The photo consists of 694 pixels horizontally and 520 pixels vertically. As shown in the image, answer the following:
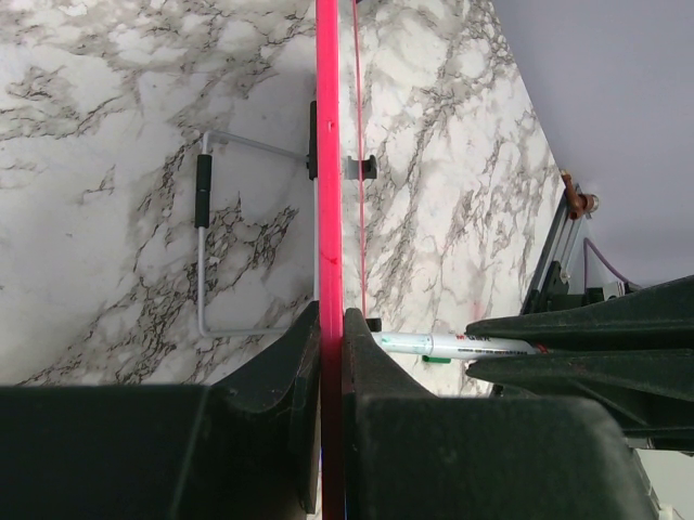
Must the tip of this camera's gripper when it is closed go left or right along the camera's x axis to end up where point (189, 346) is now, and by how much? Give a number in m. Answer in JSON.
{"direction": "left", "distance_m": 0.107}

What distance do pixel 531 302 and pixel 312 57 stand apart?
507 millimetres

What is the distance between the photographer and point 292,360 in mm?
94

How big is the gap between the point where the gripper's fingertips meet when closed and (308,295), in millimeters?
226

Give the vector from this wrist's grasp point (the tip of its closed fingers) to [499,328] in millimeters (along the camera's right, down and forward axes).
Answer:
(67, 7, 22)

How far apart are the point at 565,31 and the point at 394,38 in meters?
0.366

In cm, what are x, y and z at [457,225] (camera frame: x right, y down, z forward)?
(13.9, -5.1, 55.0)

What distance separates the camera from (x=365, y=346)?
10.4 centimetres

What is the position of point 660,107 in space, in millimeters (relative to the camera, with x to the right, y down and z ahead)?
(511, -259, 690)

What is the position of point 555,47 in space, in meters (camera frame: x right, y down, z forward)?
(0.342, -0.363, 0.698)

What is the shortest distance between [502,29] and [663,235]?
52.3 centimetres

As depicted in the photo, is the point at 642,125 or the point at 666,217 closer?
the point at 642,125

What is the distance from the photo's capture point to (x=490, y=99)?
2.124 feet

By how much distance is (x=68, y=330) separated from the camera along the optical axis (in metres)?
0.249

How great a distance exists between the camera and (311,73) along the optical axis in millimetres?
396

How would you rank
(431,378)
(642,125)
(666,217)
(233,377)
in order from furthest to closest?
(666,217), (642,125), (431,378), (233,377)

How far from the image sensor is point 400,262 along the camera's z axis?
0.466 meters

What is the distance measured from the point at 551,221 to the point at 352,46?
51.8 cm

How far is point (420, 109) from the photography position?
1.688ft

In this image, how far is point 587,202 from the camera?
33.13 inches

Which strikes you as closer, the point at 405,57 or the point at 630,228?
the point at 405,57

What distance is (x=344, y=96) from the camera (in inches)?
16.70

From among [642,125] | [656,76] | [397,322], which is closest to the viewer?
[397,322]

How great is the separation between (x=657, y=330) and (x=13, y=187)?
320 millimetres

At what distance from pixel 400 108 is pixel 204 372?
0.356 metres

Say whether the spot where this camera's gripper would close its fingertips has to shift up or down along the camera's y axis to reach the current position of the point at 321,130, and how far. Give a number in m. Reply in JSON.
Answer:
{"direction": "up", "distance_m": 0.056}

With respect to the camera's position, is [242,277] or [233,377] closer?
[233,377]
